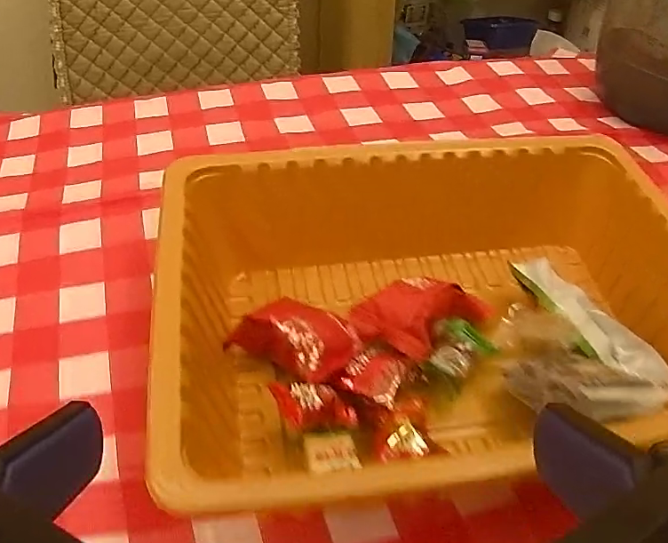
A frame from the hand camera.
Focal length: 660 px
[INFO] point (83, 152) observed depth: 48.0 cm
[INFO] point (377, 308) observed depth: 33.3 cm
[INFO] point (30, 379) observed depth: 31.6 cm
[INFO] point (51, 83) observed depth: 128.4 cm
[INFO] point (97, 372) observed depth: 32.2 cm
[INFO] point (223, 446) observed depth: 26.7 cm
